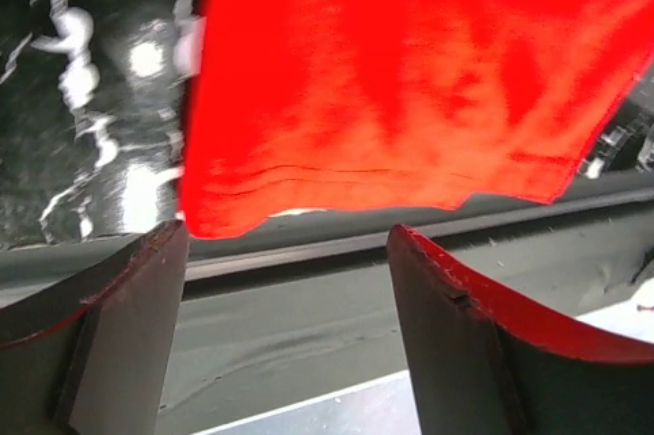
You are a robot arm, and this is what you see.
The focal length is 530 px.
The forward offset of the red cloth near (434, 14) from the gripper's fingertips along the gripper's axis is 7cm.
Seen from the wrist camera, the red cloth near (434, 14) is offset from the fingertips by 5cm to the right.
